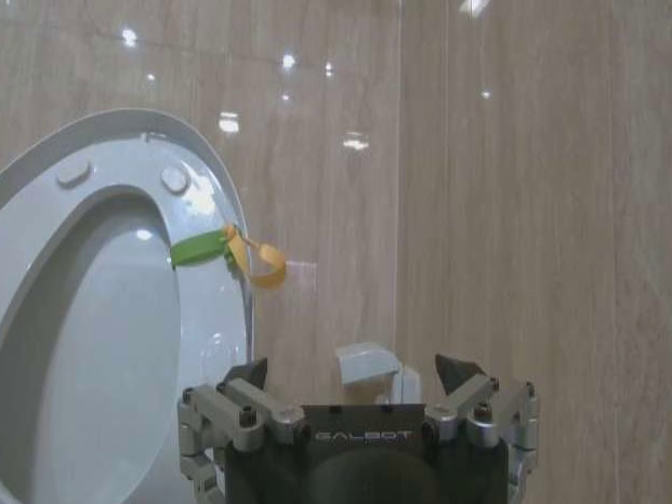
Q: Distance from camera: which is greater, the spot at (x=251, y=106) or the spot at (x=97, y=269)?
A: The spot at (x=251, y=106), I'd say.
Q: Distance from camera: which is greater, the spot at (x=391, y=177) or the spot at (x=55, y=493)?
A: The spot at (x=391, y=177), I'd say.
Q: Distance from camera: which is greater, the spot at (x=419, y=74) or the spot at (x=595, y=149)?
A: The spot at (x=419, y=74), I'd say.
Q: Estimate the distance between the camera and the spot at (x=208, y=27). In inches, please.
A: The spot at (x=208, y=27) sits about 31.3 inches away.
Q: What's the length of the vector from the spot at (x=419, y=74) to the spot at (x=595, y=149) (inches)?
A: Close to 18.9 inches.
